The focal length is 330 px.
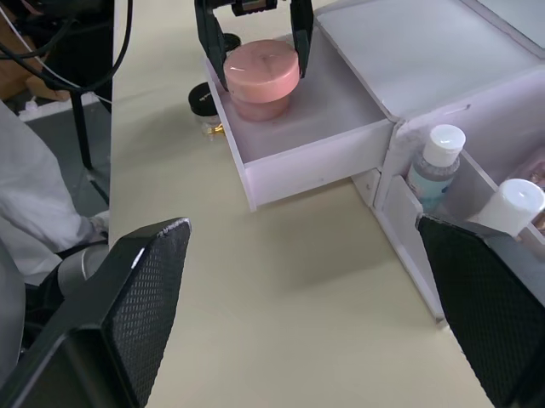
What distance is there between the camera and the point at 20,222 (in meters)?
0.856

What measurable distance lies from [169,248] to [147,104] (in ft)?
1.346

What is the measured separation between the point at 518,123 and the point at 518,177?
0.043 meters

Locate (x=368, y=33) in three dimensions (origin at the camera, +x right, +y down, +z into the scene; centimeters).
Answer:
(8.3, -14.4, 28.5)

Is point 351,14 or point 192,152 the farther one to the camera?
point 192,152

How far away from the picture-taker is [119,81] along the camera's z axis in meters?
0.474

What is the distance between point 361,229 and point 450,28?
7.42 inches

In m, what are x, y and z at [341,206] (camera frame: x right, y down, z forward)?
(0.067, 0.006, 0.325)

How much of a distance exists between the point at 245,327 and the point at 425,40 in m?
0.277

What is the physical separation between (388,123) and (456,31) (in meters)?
0.121

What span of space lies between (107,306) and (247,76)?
22.3 centimetres

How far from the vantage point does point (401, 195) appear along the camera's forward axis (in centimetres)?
26.0

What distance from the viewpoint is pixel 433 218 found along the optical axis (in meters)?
0.094

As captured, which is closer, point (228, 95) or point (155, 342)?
point (155, 342)

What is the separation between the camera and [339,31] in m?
0.290

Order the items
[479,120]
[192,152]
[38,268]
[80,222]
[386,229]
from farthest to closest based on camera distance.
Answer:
1. [80,222]
2. [38,268]
3. [192,152]
4. [386,229]
5. [479,120]

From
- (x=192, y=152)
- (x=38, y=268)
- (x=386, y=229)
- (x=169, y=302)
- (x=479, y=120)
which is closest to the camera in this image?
(x=169, y=302)

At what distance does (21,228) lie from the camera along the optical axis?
2.845 feet

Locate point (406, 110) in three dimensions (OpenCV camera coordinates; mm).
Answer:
(92, -62, 228)

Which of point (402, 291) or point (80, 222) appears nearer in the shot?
point (402, 291)

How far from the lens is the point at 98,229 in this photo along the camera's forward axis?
1081 mm

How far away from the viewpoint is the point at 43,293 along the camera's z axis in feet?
1.302

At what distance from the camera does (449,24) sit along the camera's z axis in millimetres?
282
